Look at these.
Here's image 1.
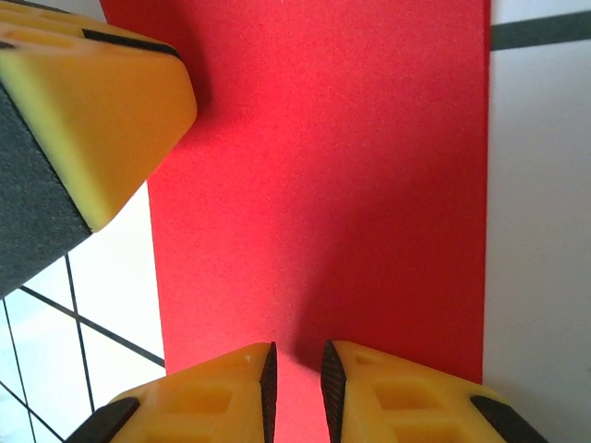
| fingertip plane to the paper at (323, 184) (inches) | 0.4 |
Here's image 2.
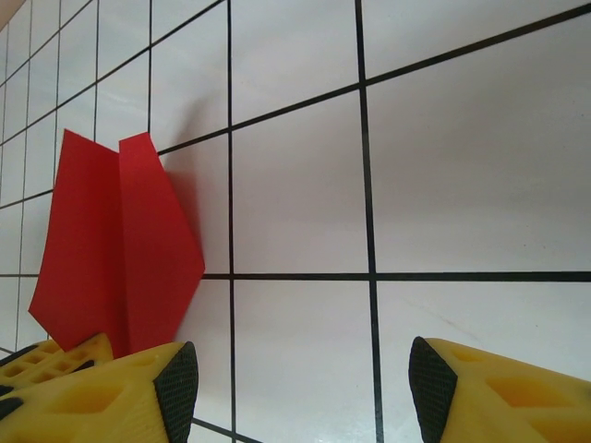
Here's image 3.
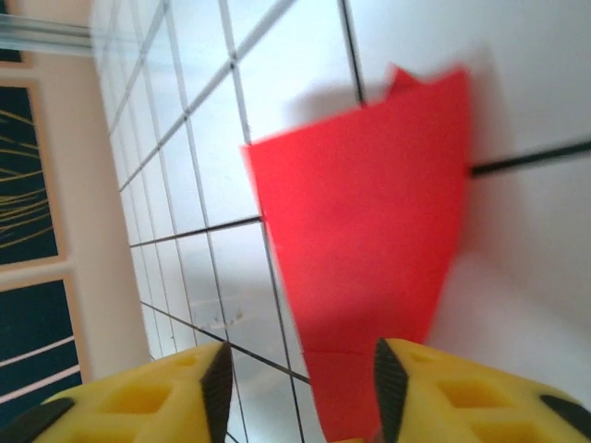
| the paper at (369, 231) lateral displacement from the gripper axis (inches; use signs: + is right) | 1.0 |
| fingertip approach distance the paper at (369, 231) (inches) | 2.3 |
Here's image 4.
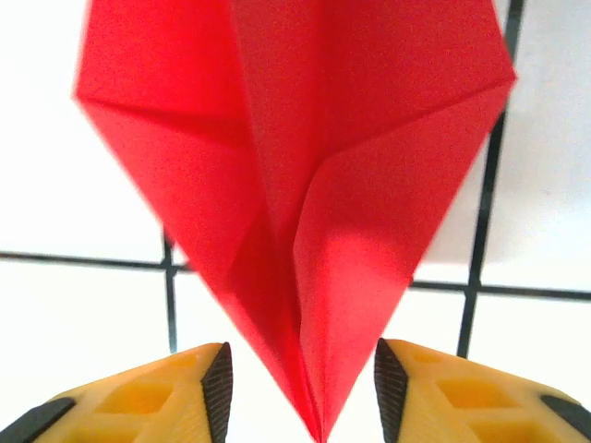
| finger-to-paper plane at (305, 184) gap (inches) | 1.8 |
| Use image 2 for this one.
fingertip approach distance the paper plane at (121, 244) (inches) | 5.6 |
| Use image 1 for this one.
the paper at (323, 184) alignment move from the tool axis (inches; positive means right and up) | 0.2, 1.7 |
